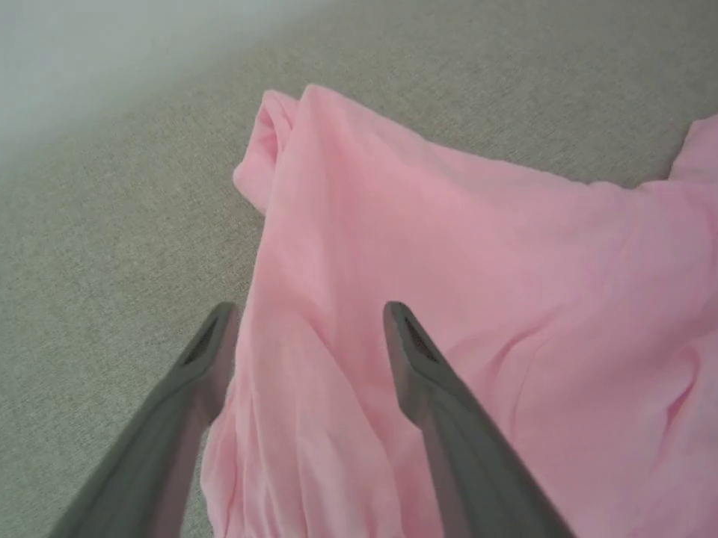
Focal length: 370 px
the spot at pixel (197, 406) camera range	75 millimeters
sensor-to-spot at pixel (209, 101) distance	266 millimeters
spatial distance the spot at pixel (666, 190) to the spot at pixel (197, 406)	267 millimeters
the spot at pixel (666, 190) distance from lens	223 millimeters
the spot at pixel (344, 205) / the spot at pixel (209, 101) distance	161 millimeters
measured depth of the spot at pixel (344, 205)	187 millimeters
depth at the spot at pixel (267, 132)	211 millimeters
